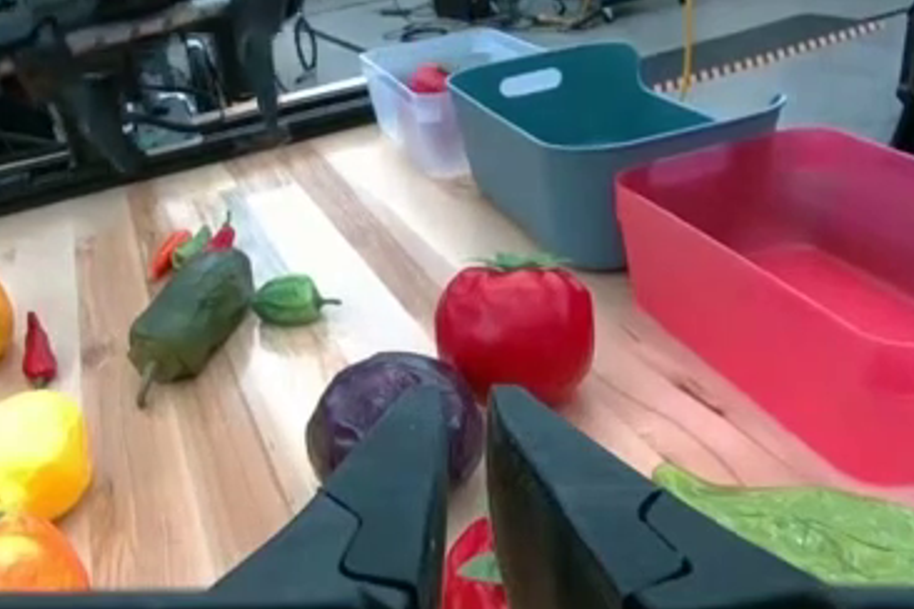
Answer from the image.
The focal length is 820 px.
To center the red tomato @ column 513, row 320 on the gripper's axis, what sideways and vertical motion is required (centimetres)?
Right: 3.8 centimetres, then down: 7.1 centimetres
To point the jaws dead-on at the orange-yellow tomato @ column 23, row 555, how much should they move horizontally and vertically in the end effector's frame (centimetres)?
Left: 12.1 centimetres, then down: 10.6 centimetres
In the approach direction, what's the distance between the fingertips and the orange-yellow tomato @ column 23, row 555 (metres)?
0.103 metres
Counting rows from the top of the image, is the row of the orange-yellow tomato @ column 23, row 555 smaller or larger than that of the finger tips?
Larger
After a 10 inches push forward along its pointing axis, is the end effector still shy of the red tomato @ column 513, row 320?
No
